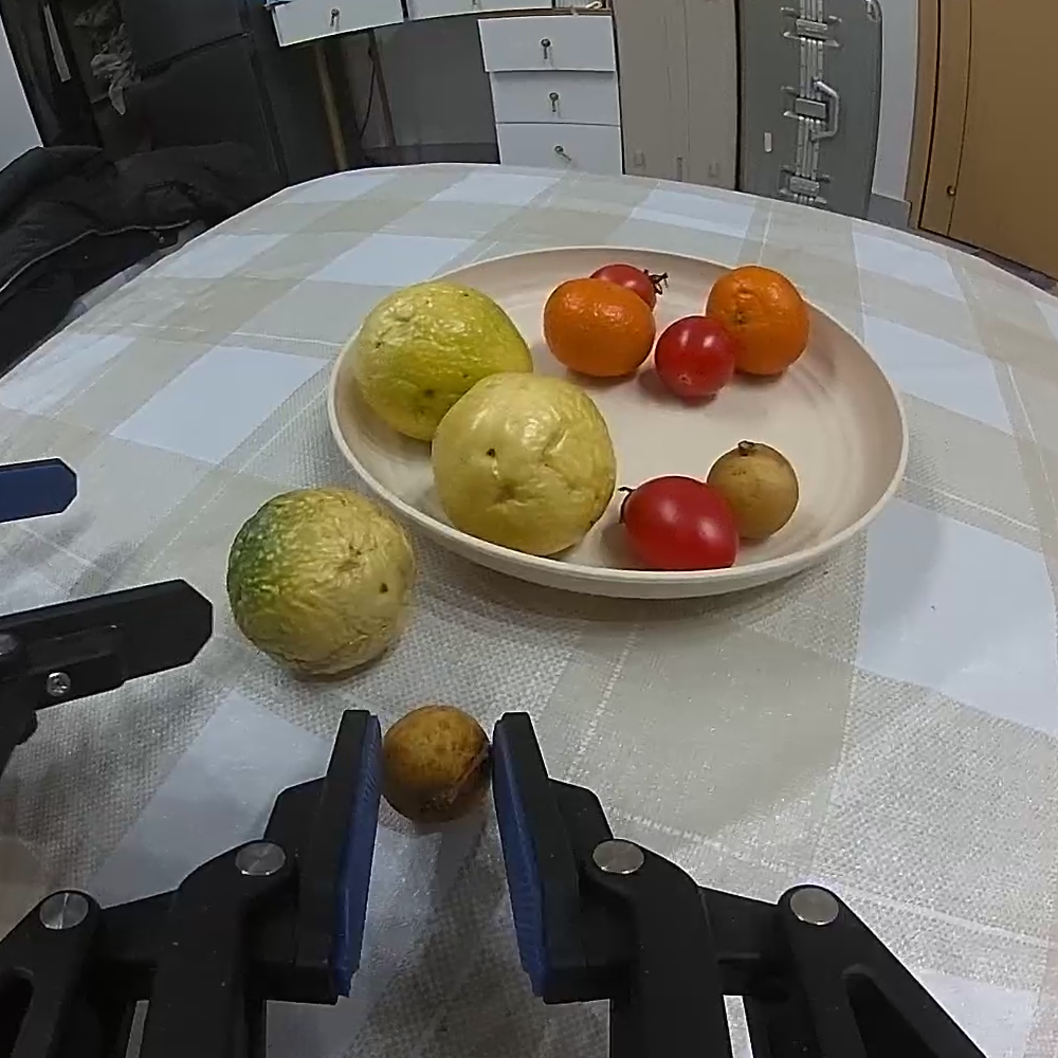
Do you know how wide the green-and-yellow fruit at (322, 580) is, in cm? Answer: About 4.5 cm.
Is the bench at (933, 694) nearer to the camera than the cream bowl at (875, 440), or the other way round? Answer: That would be the bench.
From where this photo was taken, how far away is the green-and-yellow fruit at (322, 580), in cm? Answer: Around 13.7 cm.
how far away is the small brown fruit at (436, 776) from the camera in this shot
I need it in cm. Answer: The small brown fruit at (436, 776) sits about 11.9 cm away.
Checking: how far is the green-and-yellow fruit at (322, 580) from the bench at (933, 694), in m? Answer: They're about 0.160 m apart.
